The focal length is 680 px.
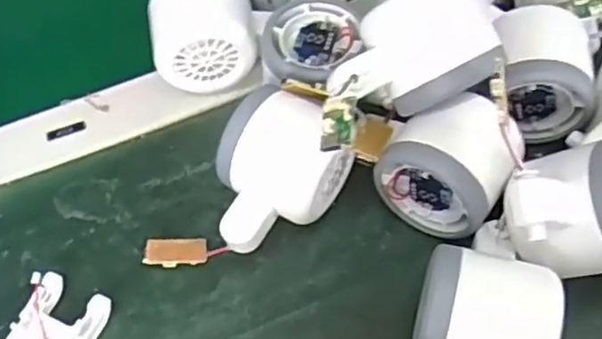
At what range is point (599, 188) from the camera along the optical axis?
29.2 cm

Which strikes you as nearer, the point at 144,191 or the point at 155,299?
the point at 155,299

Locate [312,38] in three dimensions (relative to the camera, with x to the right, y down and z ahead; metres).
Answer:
(0.006, -0.071, 0.371)

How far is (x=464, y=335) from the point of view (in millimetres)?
292

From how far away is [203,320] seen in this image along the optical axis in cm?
33.6

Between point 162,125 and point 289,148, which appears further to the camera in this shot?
point 162,125

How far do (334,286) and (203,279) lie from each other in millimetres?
67

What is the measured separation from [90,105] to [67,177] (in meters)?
0.05

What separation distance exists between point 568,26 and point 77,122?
280 mm

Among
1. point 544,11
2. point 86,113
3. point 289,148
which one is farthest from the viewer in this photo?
point 86,113

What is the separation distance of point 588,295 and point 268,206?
6.36 inches

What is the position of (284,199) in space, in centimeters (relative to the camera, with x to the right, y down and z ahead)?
(-0.8, 1.5, 33.5)

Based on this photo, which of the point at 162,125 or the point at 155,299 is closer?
the point at 155,299

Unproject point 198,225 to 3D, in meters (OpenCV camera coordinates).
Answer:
(-0.056, 0.031, 0.363)

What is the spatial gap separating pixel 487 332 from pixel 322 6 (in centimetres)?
19.4

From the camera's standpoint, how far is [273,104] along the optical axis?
1.110 feet

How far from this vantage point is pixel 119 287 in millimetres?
347

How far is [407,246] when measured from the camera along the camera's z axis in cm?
35.3

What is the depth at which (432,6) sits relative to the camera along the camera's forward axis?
1.093 feet

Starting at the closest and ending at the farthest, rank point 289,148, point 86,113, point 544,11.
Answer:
point 289,148 < point 544,11 < point 86,113

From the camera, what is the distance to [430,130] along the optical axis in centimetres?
33.4

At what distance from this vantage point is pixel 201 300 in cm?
34.2

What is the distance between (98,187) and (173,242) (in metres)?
0.06
